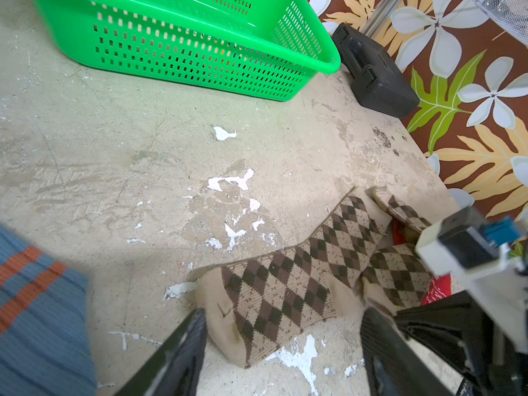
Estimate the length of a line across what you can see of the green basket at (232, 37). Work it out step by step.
Real size ≈ 34.5 cm
Opposite edges: (54, 41), (331, 41)
Size in the image = 331 − 54 = 277 px
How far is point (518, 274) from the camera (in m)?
0.164
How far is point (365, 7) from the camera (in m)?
0.694
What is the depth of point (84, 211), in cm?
18.5
